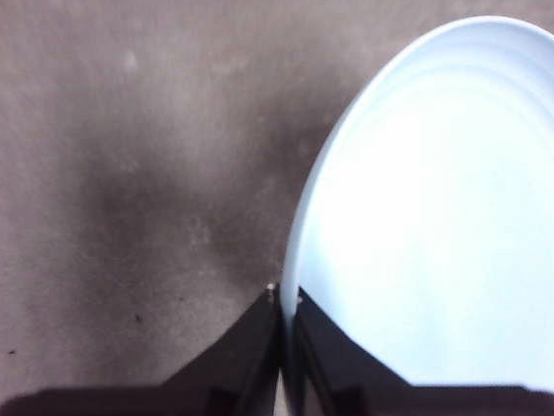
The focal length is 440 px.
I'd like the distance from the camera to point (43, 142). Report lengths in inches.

About 12.7 inches from the camera.

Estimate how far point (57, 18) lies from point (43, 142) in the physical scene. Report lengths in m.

Around 0.115 metres, point to point.

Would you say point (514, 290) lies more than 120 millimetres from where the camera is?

Yes.

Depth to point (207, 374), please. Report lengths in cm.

Around 8.2 centimetres.

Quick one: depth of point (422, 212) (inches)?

The camera is 6.9 inches from point (422, 212).

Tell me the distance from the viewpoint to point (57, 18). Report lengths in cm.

About 36.5 centimetres.

